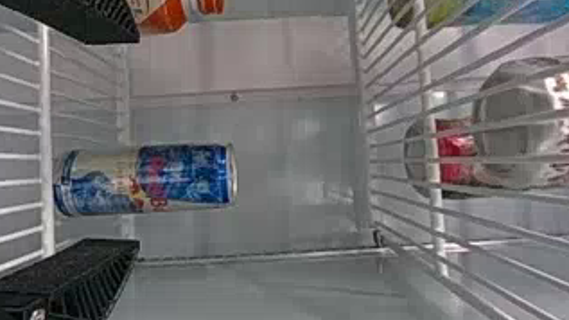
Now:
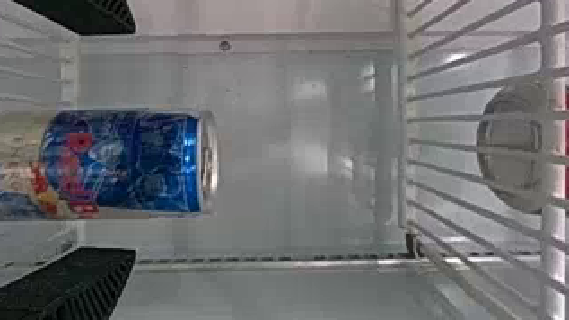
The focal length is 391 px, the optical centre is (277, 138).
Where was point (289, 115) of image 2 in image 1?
[284, 147]
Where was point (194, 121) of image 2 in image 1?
[224, 149]
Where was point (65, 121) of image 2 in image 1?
[147, 151]
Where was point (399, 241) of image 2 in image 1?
[369, 238]
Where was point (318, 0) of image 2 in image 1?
[301, 64]
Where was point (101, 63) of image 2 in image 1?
[145, 114]
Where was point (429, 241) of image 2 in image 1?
[388, 233]
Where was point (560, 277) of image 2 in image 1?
[441, 229]
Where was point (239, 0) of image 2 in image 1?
[244, 66]
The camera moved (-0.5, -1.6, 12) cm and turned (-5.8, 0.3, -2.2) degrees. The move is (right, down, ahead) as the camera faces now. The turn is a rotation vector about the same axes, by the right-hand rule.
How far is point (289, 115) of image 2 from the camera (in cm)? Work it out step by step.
Same point in image 1: (284, 147)
Lens distortion: small
Corrected for the turn = (284, 147) rotated by (5.8, -0.3, 2.2) degrees = (282, 108)
Disparity in x = 282 − 289 = -7 px, too small to triangulate
Depth ≈ 33.8 cm
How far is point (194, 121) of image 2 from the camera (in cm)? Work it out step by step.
Same point in image 1: (224, 149)
Lens distortion: small
Corrected for the turn = (224, 149) rotated by (5.8, -0.3, 2.2) degrees = (222, 107)
Disparity in x = 222 − 194 = 28 px
Pixels from centre = 222 − 277 = -55 px
Depth = (focal length × move right − pixels from centre × move ahead) ÷ disparity = (391 × (-0.5) − (-55) × 12) ÷ 28 = (-195.5 − (-660)) ÷ 28 = 464.5 ÷ 28 = 16.6 cm
